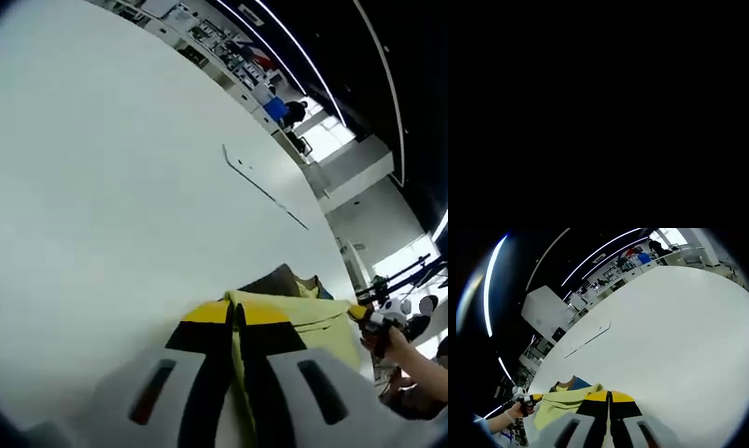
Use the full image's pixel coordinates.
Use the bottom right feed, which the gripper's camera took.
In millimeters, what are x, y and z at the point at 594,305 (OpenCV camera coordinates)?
(-283, -909, 2064)

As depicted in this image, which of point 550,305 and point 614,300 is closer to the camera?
point 614,300

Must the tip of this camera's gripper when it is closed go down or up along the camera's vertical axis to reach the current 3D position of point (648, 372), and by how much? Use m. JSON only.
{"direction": "up", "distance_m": 0.019}

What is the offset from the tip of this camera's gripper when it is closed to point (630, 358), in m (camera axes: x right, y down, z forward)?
(0.028, -0.034, 0.033)

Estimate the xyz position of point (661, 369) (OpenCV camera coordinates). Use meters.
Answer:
(0.069, 0.031, 0.107)

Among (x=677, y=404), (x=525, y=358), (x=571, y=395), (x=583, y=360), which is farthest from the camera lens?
(x=525, y=358)

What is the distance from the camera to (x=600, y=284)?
15.672 feet

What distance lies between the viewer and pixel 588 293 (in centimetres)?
196.2

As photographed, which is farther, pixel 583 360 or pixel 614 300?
pixel 614 300

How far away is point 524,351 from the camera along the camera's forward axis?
413.8 cm

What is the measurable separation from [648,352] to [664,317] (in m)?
0.082

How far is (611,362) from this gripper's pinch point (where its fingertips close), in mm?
61

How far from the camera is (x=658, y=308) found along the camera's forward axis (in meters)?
0.189

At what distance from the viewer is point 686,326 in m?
0.110

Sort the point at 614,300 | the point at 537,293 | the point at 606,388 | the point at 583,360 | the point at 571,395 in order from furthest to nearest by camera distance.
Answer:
the point at 537,293, the point at 614,300, the point at 583,360, the point at 571,395, the point at 606,388

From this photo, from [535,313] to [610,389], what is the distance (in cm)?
318.4

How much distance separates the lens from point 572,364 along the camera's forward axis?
32.3cm

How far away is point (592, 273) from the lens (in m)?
4.718

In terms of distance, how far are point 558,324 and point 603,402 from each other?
2909 mm

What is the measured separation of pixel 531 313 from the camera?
7.291 feet

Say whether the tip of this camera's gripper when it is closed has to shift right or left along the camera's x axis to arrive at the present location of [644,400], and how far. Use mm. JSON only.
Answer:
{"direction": "right", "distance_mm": 33}

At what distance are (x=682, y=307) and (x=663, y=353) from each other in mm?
108

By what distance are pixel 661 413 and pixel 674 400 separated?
0.067 ft

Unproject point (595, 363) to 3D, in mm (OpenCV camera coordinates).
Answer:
(-27, 43, 222)

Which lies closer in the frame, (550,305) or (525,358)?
(550,305)

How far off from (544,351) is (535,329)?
7.587 feet

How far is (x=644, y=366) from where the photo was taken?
130 mm
